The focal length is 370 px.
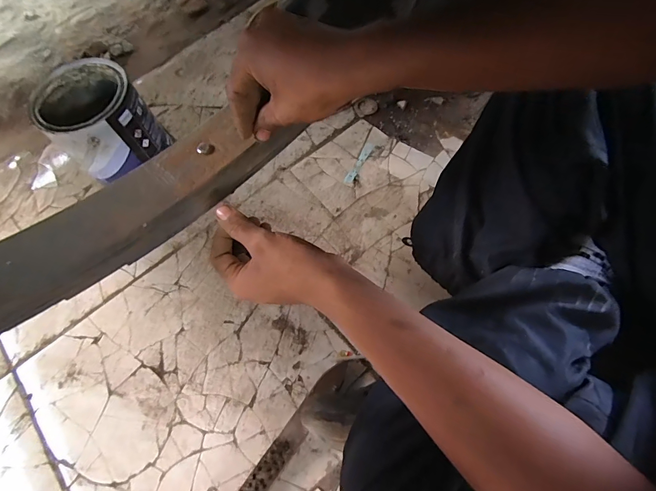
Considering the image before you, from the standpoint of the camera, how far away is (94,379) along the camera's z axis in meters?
0.52

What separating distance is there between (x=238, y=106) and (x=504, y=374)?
31.1 cm

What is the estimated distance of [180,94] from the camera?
73.0 centimetres

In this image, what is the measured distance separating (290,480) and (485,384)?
32.1cm

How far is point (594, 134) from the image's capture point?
37.1 centimetres

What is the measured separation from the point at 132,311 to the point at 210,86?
0.45 meters

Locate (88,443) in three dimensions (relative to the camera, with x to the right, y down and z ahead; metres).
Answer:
(-0.316, 0.262, 0.488)

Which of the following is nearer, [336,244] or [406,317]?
[406,317]

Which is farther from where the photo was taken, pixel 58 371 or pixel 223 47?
pixel 223 47

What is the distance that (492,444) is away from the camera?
0.24 m

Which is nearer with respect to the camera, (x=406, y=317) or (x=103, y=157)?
(x=406, y=317)

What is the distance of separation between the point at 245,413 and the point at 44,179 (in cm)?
54.5

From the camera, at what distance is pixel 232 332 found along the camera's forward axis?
0.54 meters

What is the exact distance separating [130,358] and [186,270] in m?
0.15

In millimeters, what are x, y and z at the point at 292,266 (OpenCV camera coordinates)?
(-29, 17, 302)

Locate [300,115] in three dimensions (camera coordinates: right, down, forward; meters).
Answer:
(-0.023, -0.108, 0.305)

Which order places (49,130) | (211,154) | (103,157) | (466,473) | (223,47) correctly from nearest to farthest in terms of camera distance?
(466,473)
(211,154)
(49,130)
(103,157)
(223,47)

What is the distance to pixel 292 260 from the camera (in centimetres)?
30.2

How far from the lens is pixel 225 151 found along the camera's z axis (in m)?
0.37

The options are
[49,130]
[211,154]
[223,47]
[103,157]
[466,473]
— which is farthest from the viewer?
[223,47]

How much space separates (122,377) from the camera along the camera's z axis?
0.52 metres

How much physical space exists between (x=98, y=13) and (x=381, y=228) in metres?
0.80

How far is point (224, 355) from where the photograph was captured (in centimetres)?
52.8
